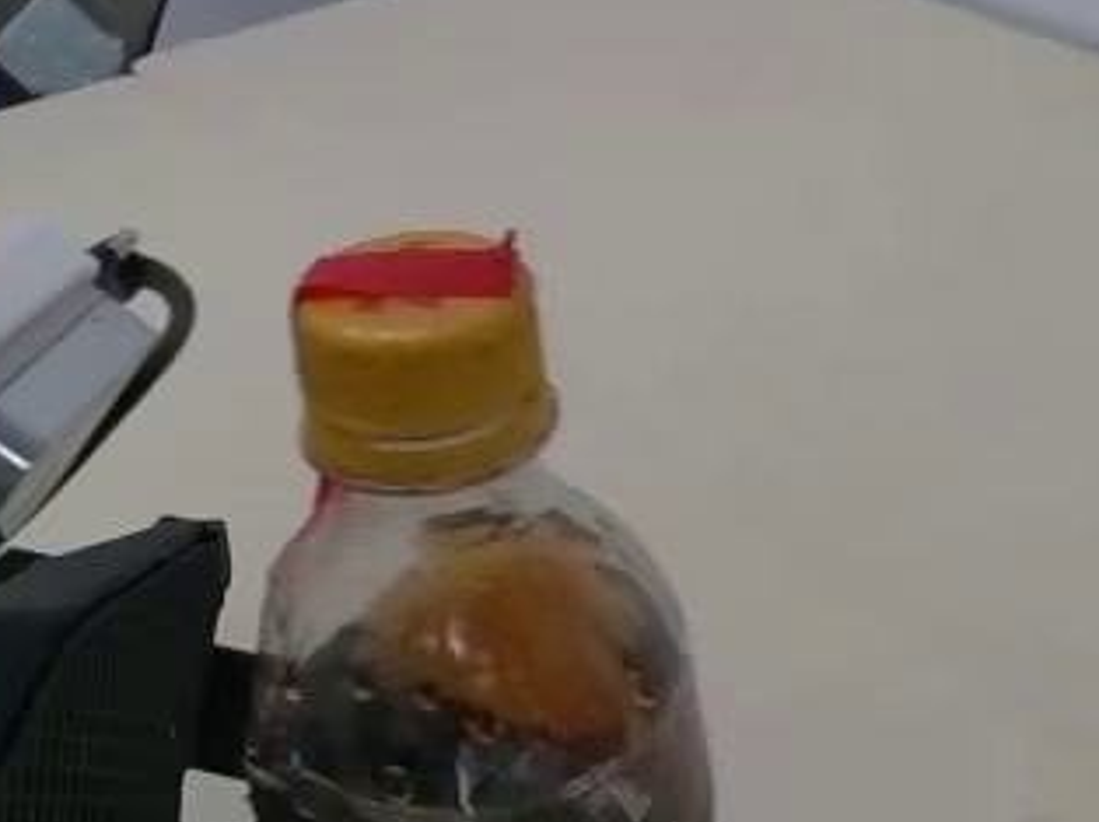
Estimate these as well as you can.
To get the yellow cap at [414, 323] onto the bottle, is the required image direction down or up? Down.
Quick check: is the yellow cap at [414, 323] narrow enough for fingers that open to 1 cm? No.
